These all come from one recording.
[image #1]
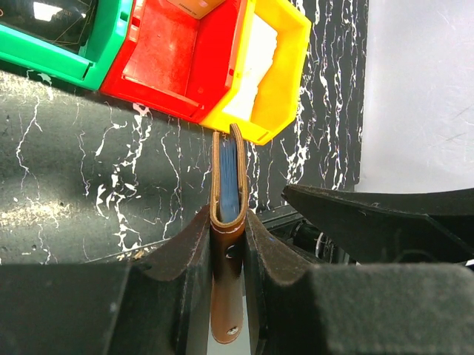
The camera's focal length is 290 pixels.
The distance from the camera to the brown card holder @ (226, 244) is 4.4 inches.
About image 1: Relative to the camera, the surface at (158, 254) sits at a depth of 3.3 inches.
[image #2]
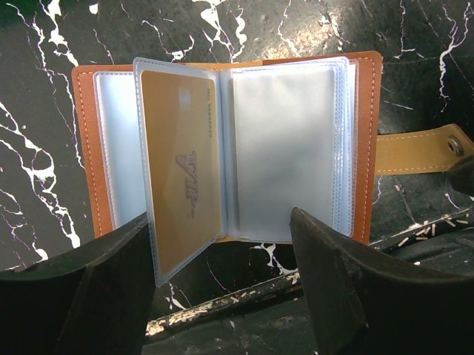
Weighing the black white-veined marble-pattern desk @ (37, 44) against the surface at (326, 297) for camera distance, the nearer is the surface at (326, 297).
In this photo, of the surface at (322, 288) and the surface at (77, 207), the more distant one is the surface at (77, 207).
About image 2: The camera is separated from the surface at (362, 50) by 5.8 inches.
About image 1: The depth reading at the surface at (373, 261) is 6.2 inches.
